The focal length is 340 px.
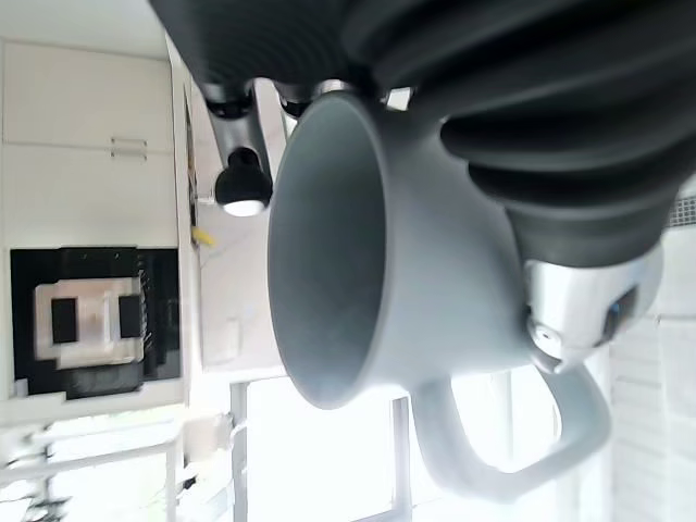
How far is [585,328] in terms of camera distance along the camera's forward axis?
2.95 inches

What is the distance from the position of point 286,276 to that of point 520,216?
9.4 cm

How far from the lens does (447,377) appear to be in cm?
8.6

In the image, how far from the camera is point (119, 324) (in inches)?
50.33

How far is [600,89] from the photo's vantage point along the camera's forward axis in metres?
0.042

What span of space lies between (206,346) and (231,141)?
4.646ft

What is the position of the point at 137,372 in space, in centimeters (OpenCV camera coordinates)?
(-82.8, 35.9, 129.5)

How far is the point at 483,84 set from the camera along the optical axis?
0.049 m

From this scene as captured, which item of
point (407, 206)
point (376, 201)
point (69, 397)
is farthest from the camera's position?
point (69, 397)

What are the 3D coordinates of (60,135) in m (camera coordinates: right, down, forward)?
(-1.082, -0.530, 1.240)

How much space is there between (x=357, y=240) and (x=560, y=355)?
0.262ft

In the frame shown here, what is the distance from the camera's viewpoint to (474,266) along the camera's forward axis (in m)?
0.081

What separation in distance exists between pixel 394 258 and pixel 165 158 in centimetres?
153.2

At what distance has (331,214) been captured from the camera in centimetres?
13.2

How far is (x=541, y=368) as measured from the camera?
0.092 m

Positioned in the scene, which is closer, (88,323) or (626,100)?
(626,100)

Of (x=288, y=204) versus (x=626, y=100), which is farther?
(x=288, y=204)

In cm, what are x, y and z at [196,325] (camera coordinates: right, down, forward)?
(-62.8, 18.7, 134.7)

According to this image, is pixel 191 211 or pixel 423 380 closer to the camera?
pixel 423 380

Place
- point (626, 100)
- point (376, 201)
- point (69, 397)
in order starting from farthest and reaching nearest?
point (69, 397)
point (376, 201)
point (626, 100)

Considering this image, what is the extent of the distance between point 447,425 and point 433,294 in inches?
1.39

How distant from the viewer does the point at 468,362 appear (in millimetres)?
84
